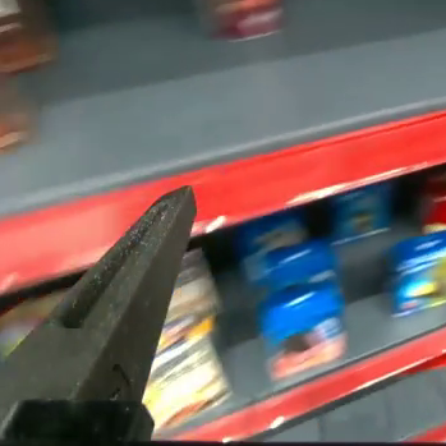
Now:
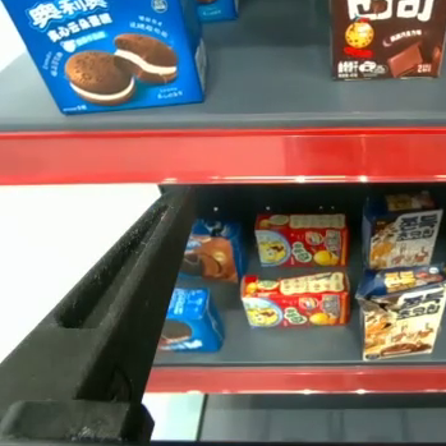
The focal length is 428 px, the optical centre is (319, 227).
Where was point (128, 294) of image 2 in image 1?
on the gripper
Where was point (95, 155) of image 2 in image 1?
out of view
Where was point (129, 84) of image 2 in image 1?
out of view
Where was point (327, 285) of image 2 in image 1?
hidden
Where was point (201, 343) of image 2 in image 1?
out of view
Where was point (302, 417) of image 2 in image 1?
out of view
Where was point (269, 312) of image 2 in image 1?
hidden
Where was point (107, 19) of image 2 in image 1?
out of view
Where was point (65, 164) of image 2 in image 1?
out of view
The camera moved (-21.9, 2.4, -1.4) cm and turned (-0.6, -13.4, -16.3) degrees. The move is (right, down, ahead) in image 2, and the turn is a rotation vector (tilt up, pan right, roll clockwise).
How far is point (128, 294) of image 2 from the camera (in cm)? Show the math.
In image 1: it moves with the camera, so can't triangulate
Estimated depth ≈ 8.4 cm
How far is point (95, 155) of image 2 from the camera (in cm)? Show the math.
In image 1: out of view, so can't triangulate
Estimated depth ≈ 32.7 cm
